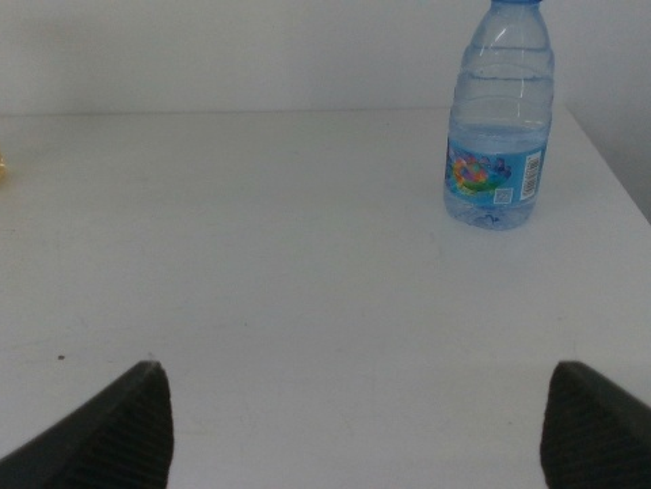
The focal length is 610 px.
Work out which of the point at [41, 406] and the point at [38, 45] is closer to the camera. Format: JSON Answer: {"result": "point at [41, 406]"}
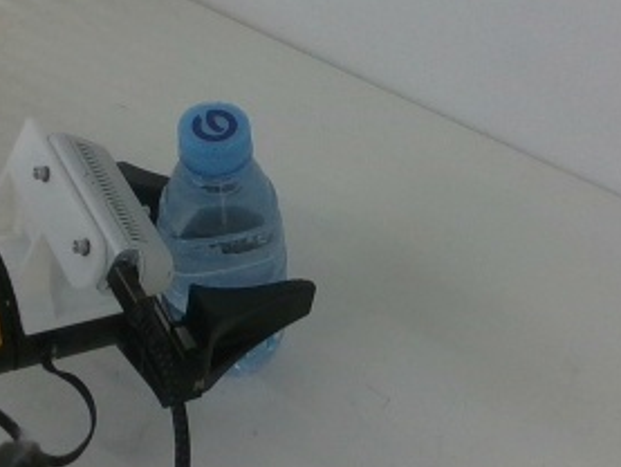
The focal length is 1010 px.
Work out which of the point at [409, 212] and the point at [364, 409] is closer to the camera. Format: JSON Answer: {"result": "point at [364, 409]"}
